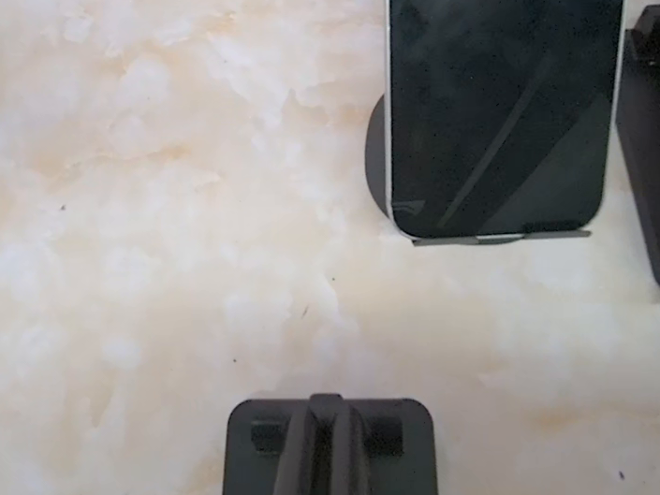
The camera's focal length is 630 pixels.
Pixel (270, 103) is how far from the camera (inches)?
I'd say 11.1 in.
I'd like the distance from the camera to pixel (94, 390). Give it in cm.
Pixel (94, 390) sits about 23.1 cm away.
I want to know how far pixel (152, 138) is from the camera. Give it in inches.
Estimated at 11.0 in.
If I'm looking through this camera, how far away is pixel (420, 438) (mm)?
About 210 mm from the camera.
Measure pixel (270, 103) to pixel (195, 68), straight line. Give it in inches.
It comes to 1.7 in.
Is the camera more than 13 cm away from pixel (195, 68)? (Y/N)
Y
